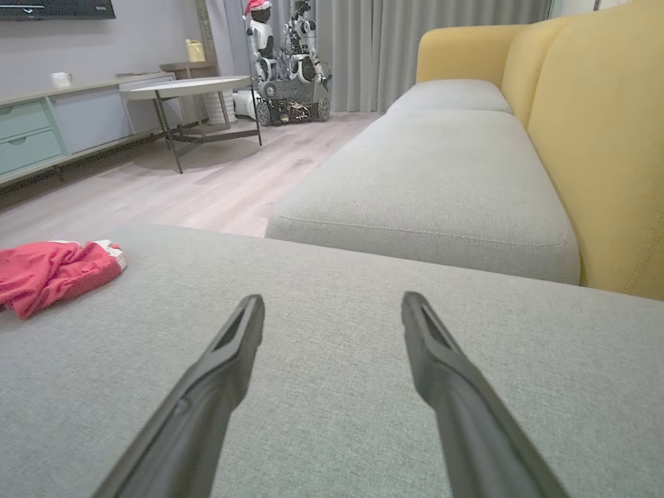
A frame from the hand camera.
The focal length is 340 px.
Input: The garment at pixel 16,277 and the spot at 249,468: which one is nearer to the camera? Format: JSON
Output: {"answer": "spot at 249,468"}
Input: please estimate depth for the spot at 424,218
I need it in cm. Format: JSON
Output: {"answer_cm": 59.5}
Input: Estimate the camera's range to the spot at 458,130. I need it in cm. Format: JSON
Output: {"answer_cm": 104.4}
Input: Quick one: the spot at 478,124 nearer the lens than the spot at 97,68? Format: JSON
Output: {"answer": true}
Input: The spot at 325,28 — depth in cm? Format: JSON
Output: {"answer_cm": 350.6}
